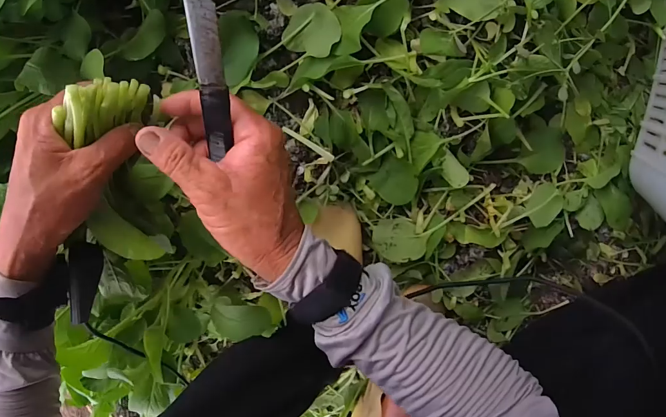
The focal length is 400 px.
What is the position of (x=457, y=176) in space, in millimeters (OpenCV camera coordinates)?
(135, -36, 411)

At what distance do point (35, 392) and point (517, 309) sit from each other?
0.553 metres

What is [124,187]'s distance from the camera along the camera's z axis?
299mm

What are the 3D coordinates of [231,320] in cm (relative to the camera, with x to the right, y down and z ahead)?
(-10.4, 11.7, 39.3)

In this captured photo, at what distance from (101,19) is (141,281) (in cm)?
35.0

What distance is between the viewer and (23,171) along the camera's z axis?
7.73 inches

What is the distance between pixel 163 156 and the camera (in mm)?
236

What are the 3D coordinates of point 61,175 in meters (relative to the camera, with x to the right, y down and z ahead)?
(-0.167, -0.024, 0.204)

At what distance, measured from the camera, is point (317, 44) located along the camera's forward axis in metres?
0.386

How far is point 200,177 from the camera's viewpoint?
0.240 meters

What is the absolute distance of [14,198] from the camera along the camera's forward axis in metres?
0.195

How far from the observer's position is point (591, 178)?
39.6 centimetres

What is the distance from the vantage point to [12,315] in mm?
198

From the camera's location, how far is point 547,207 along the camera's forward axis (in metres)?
0.394
